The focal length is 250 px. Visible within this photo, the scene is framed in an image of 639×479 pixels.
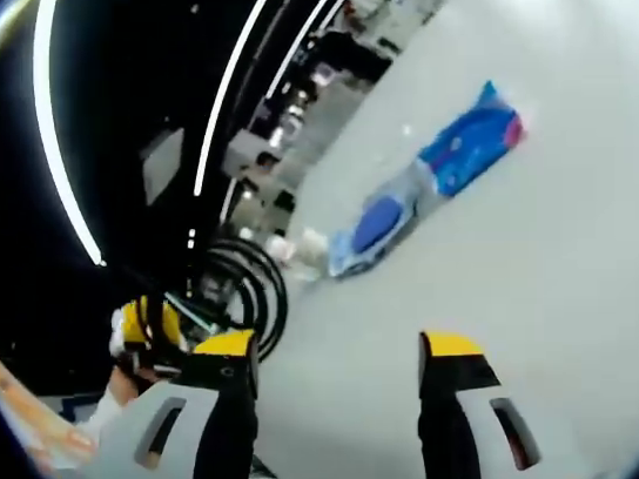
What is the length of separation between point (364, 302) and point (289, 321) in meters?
0.285

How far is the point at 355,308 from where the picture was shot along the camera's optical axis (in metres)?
0.328

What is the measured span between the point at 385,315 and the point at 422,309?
0.055 m

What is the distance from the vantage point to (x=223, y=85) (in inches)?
131.92

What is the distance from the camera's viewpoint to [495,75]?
214mm

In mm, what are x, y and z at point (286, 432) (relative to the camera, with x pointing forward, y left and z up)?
(323, 60, -324)

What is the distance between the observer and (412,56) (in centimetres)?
57.3

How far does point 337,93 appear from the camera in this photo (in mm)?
1002

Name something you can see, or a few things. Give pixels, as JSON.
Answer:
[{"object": "pale grey tabletop", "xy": [552, 229]}]

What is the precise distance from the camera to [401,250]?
0.290m

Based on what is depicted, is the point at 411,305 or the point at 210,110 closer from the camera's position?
the point at 411,305

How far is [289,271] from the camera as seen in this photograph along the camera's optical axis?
0.492 metres

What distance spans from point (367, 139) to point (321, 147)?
2.011 ft

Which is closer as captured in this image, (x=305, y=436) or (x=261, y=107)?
(x=305, y=436)

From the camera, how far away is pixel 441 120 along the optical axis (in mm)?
313

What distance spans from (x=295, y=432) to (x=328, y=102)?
1198 mm

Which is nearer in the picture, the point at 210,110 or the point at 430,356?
the point at 430,356

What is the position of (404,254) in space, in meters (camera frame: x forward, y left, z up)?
(0.279, -0.099, -0.018)
